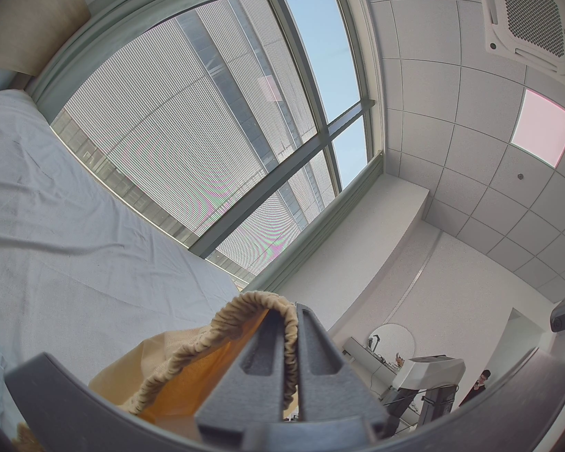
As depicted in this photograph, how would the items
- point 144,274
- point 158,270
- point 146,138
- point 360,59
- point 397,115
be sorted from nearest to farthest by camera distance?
point 144,274 → point 158,270 → point 146,138 → point 360,59 → point 397,115

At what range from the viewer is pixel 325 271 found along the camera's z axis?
81.99 inches

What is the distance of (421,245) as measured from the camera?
2455 millimetres

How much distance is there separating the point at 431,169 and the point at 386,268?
1462 mm

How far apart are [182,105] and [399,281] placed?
3.21m

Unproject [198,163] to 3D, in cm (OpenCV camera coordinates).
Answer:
(-58.4, -42.8, 112.8)

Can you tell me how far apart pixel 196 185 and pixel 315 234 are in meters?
1.39

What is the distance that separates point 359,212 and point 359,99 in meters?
1.52

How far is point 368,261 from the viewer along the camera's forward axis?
1.97m

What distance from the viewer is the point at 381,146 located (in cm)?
222.4

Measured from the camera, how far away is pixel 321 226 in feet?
6.81

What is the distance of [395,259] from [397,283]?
1.243ft

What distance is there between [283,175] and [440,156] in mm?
1924

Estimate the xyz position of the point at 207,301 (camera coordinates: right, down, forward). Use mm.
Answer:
(-409, 415, 906)

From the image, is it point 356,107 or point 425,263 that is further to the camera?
point 425,263

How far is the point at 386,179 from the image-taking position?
2.50m

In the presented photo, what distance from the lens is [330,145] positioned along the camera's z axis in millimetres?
1753

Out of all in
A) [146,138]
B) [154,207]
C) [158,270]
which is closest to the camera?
[158,270]

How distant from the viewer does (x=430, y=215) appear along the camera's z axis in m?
2.39

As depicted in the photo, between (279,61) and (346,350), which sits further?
(346,350)

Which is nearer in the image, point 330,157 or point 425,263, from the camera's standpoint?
point 330,157

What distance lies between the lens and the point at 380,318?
86.24 inches

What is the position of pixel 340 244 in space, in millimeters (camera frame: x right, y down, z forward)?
(736, 238, 2213)
